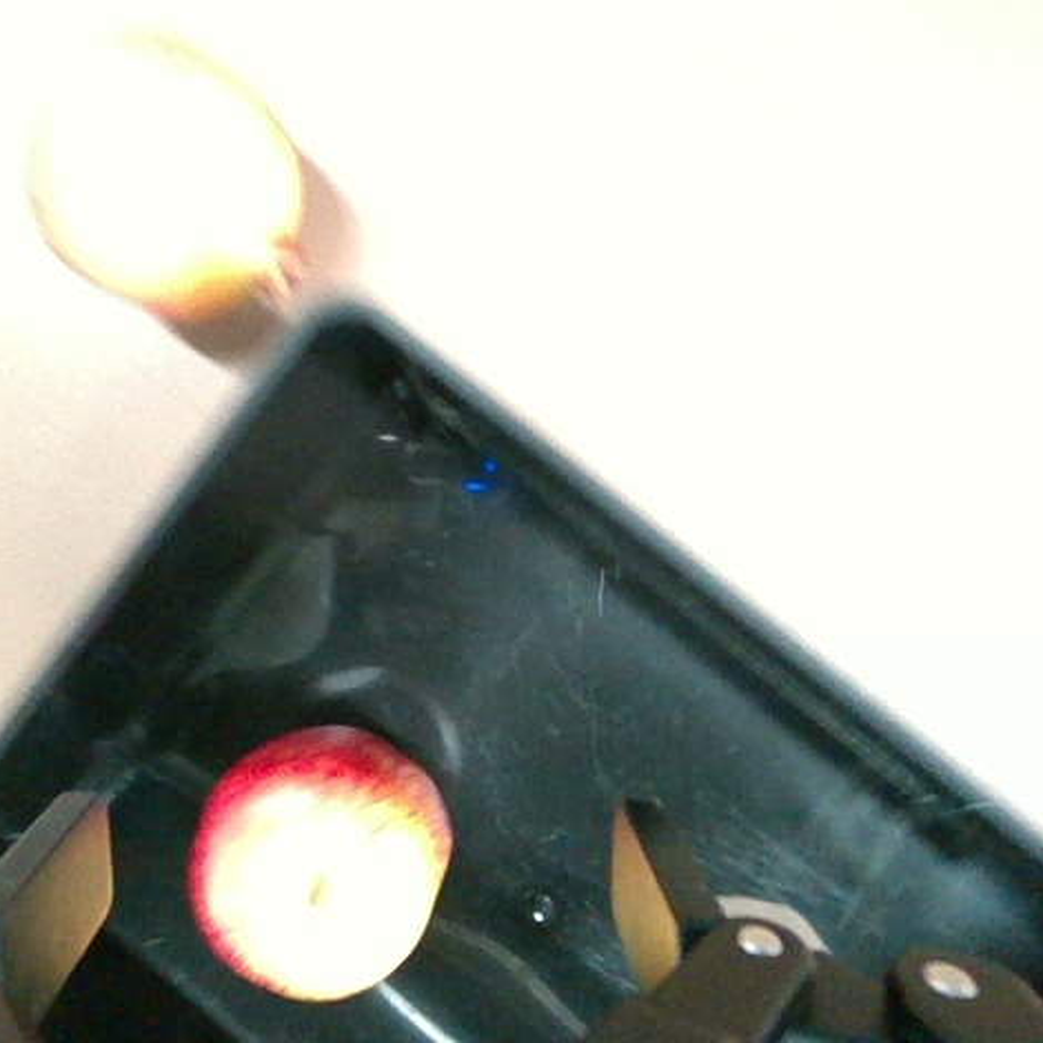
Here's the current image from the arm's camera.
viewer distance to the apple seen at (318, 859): 227 mm
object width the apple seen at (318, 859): 69 mm
